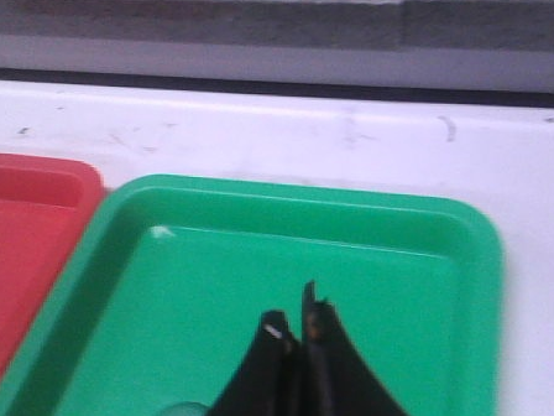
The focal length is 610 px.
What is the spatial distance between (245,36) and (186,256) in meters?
0.17

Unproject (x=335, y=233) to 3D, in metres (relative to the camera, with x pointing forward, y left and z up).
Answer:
(0.393, -0.038, -0.016)

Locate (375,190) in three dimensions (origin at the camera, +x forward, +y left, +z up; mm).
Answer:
(422, -68, 13)

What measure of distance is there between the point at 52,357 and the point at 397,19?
301 mm

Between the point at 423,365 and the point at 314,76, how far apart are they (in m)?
0.24

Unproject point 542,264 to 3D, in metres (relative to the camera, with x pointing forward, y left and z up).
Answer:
(0.367, -0.160, -0.034)

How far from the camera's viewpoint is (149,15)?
0.46 meters

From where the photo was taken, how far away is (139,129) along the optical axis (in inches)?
19.64

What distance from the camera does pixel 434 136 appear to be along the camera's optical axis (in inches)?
17.44

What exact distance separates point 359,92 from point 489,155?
117 mm

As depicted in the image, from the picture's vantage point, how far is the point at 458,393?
0.31m

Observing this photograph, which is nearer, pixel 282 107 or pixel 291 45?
pixel 291 45

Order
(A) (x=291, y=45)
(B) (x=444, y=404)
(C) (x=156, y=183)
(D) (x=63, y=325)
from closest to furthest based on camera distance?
(B) (x=444, y=404) → (D) (x=63, y=325) → (C) (x=156, y=183) → (A) (x=291, y=45)

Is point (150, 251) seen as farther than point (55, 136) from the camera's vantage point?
No

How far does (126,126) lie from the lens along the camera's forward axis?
0.50m

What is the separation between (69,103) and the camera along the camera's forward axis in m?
0.53

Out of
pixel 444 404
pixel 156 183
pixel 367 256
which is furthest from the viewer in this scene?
pixel 156 183

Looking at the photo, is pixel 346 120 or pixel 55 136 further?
pixel 55 136

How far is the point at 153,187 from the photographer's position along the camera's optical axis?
41.2 centimetres

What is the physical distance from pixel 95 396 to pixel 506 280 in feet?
0.81

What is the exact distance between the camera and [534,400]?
32.1 cm

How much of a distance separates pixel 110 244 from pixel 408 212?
191mm

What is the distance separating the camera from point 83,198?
0.42 meters
